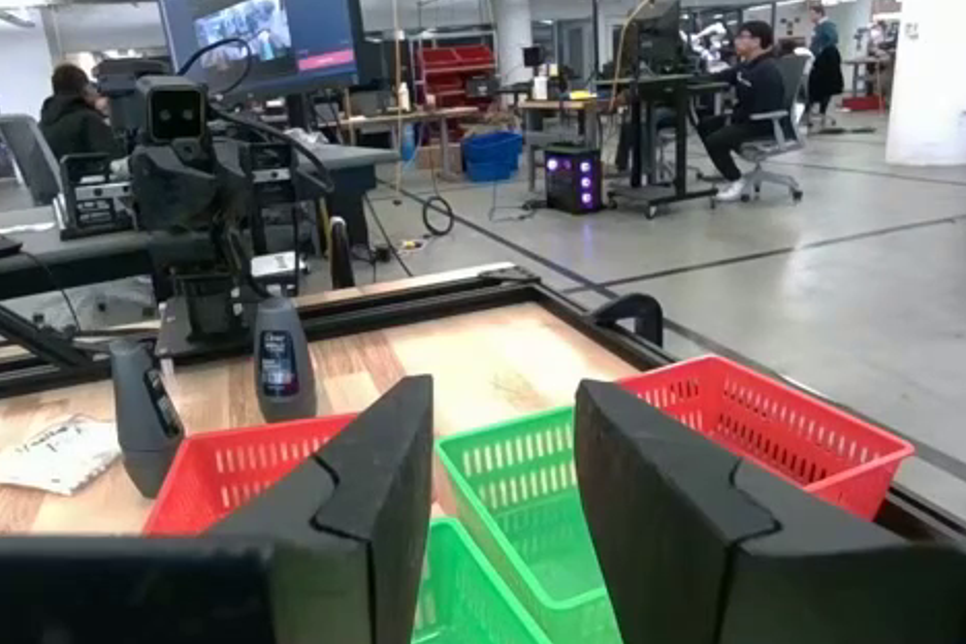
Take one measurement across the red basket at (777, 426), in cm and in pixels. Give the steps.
Real span ~ 15.2 cm
Opposite edges: (662, 370), (887, 482)
Apparent span = sqrt((887 - 662)**2 + (482 - 370)**2) = 251 px
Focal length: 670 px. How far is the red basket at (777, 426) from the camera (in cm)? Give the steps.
Distance = focal length * real span / apparent span = 670 * 15.2 / 251 = 40.6 cm
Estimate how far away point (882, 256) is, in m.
3.693
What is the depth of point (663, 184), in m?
5.396
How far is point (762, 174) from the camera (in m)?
5.325
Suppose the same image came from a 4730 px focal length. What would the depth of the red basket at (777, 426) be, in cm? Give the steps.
Distance = focal length * real span / apparent span = 4730 * 15.2 / 251 = 286.4 cm
